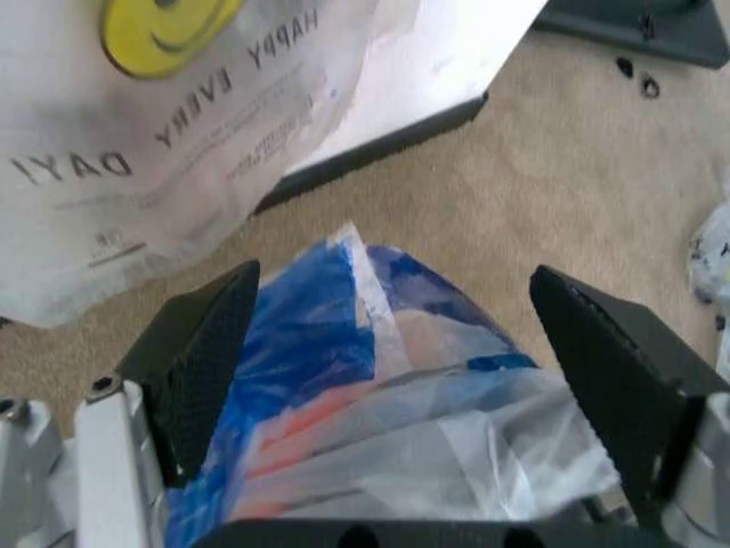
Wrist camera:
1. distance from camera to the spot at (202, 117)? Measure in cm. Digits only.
24.4
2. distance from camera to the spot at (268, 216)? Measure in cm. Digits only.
55.7
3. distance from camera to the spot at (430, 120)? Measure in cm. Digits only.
63.8
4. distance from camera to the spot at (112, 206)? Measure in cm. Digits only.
23.4
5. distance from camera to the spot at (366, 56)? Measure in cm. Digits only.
40.7
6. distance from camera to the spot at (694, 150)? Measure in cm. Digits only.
94.8
